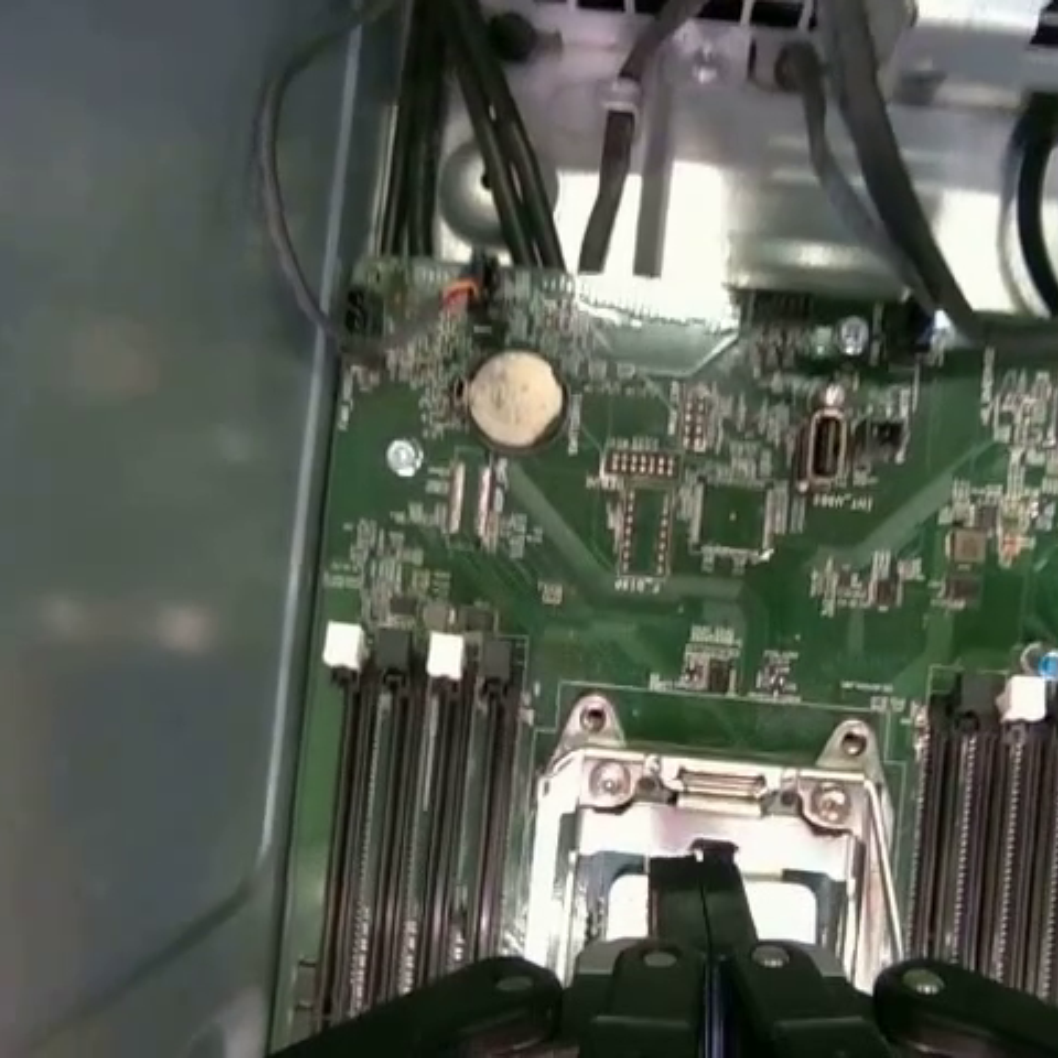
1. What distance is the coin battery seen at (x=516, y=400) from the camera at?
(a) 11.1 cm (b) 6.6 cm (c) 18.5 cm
c
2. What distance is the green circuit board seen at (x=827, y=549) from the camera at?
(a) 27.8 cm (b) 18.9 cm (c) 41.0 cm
b
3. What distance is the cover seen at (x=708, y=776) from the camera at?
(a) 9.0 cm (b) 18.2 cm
b
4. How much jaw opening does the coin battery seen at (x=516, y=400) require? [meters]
0.020 m
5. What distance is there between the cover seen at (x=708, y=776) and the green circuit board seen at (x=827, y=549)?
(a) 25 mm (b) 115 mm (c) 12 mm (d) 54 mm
d
